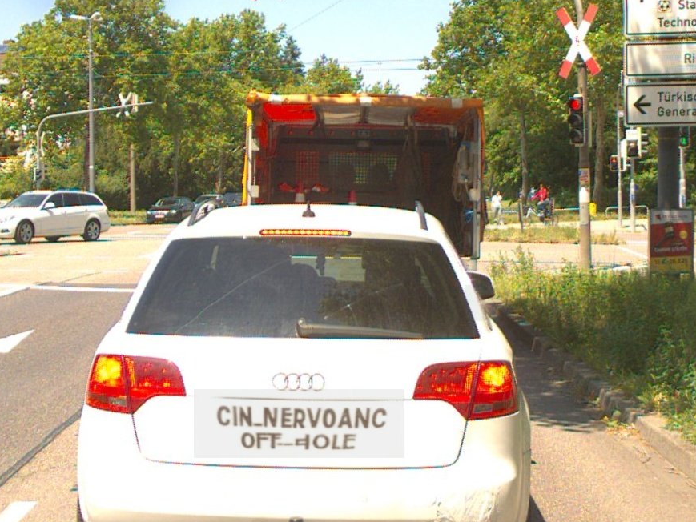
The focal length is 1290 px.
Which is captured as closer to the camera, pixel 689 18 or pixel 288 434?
pixel 288 434

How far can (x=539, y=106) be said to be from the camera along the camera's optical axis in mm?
69981

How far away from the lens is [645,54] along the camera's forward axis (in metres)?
18.5

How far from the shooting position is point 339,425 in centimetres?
444

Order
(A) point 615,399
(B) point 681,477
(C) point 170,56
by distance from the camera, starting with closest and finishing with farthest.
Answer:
(B) point 681,477, (A) point 615,399, (C) point 170,56

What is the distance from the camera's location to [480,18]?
225 ft

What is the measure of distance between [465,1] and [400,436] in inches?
2662

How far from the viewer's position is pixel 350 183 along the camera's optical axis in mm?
15008

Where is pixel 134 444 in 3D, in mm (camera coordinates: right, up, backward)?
(-719, -589, -4390)

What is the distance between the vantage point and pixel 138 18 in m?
76.5

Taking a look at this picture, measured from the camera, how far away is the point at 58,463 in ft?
23.6

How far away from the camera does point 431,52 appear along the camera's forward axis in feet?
226

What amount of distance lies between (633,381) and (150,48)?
2764 inches

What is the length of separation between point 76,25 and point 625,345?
70424 mm

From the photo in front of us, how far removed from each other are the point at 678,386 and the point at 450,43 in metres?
61.2

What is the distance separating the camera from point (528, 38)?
220 feet

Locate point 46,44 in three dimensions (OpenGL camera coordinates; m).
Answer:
(-17.08, 11.68, -72.49)

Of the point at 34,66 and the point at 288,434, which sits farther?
the point at 34,66

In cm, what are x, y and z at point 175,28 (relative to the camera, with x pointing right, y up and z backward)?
(-1067, 1366, -7900)

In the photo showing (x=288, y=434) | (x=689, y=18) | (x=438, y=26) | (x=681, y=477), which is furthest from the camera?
(x=438, y=26)

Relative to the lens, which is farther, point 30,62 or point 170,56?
point 170,56

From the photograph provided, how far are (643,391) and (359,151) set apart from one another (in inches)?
260

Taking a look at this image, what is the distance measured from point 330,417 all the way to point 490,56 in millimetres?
65795
